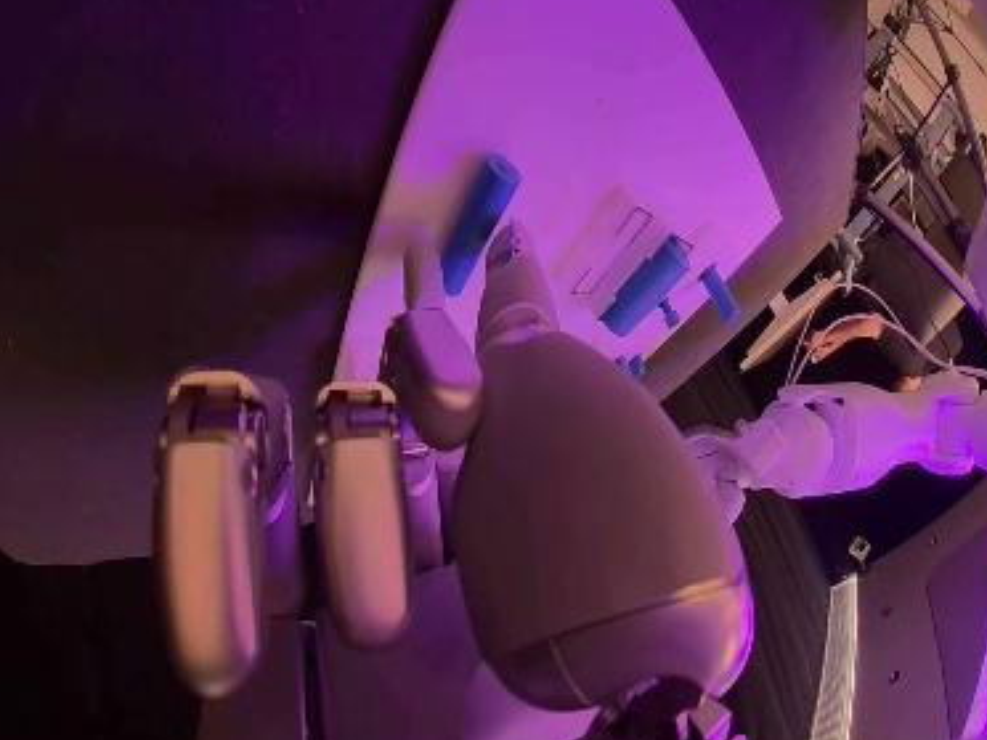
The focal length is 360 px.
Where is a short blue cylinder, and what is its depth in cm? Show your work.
Location: (651, 285)
Edges: (608, 326), (683, 251)
Apparent size = sqrt((683 - 608)^2 + (326 - 251)^2) = 106 px
Physical size ≈ 6.0 cm
Depth = focal length * physical size / apparent size = 360 * 6.0 / 106 = 20.4 cm
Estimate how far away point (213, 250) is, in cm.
9.9
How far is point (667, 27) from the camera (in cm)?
10.8
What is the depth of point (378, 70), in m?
0.088
